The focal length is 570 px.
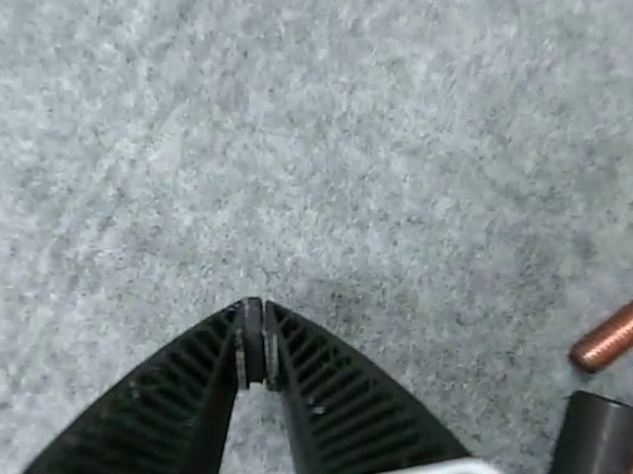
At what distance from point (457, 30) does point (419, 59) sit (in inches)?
0.53

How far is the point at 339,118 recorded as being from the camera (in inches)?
6.20

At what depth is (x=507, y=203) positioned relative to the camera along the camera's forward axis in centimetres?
16.5

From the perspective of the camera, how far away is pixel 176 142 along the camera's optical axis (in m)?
0.151

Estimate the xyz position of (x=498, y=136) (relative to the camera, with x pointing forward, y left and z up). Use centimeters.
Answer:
(16.4, -5.2, 2.9)

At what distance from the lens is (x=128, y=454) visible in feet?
0.278

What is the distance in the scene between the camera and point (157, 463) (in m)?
0.084

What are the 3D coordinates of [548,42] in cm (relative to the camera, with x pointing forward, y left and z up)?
(16.5, -6.6, 5.5)

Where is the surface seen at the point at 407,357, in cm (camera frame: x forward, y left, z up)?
(16.2, -2.5, -3.4)

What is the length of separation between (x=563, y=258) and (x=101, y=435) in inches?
5.24

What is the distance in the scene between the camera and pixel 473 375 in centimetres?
16.4

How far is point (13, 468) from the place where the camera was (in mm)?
148

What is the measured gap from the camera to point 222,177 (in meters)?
0.153

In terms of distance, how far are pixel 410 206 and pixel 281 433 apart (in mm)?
72

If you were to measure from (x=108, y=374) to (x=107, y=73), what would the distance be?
80 mm

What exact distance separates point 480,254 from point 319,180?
1.98 inches

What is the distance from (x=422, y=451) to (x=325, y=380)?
23 millimetres

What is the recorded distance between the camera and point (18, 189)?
147 mm
